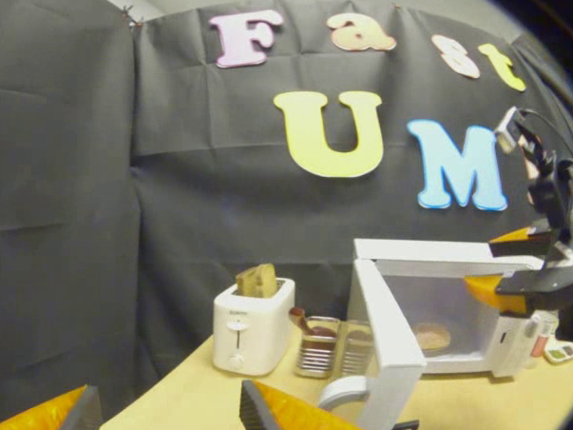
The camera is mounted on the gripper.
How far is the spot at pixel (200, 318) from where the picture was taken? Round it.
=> 95 cm
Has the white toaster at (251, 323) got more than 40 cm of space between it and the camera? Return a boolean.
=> True
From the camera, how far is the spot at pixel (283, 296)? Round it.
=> 62 cm
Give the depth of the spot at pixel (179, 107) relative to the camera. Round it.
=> 99 cm
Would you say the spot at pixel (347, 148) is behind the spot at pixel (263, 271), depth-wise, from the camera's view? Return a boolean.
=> True
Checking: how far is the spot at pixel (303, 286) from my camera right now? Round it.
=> 95 cm
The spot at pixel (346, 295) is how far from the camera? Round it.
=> 95 cm
